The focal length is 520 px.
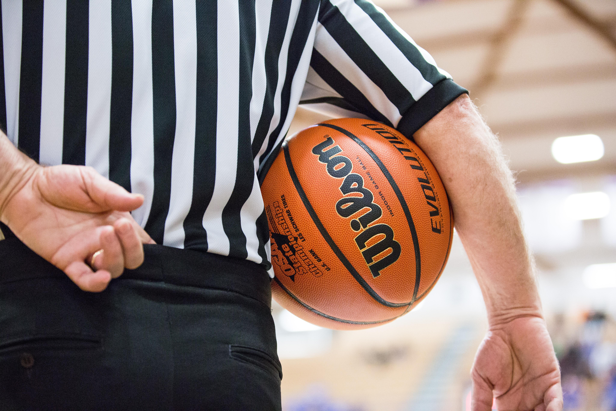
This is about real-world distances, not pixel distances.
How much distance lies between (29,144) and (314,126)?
0.68 metres

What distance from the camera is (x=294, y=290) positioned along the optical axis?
48.0 inches

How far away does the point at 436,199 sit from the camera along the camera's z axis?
1212mm

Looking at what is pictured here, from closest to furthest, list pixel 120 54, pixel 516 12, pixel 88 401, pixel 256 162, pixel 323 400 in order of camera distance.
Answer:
pixel 88 401 < pixel 120 54 < pixel 256 162 < pixel 516 12 < pixel 323 400

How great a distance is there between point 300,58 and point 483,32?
5057 millimetres

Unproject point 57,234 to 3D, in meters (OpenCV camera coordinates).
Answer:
(-0.37, 0.04, 0.77)

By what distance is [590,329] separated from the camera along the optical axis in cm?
885

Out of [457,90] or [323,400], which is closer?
[457,90]

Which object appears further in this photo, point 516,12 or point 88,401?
point 516,12

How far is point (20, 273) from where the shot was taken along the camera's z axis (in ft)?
2.62

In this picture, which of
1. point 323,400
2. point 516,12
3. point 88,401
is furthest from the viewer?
point 323,400

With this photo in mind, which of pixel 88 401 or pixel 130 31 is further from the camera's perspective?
pixel 130 31

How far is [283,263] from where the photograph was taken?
1.18 metres

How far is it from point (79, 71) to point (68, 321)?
42 cm

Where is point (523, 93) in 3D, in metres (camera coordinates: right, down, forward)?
(2.75, -1.44, 6.63)

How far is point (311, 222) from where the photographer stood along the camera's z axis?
117cm

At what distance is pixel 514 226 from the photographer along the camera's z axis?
4.09 ft

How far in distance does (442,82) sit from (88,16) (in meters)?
0.75

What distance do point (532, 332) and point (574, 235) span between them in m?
8.99

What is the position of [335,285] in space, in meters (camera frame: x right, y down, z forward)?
(0.06, 0.18, 1.17)

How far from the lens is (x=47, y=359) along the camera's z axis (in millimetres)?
757

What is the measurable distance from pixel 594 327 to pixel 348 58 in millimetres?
9384

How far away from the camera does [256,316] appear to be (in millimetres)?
933
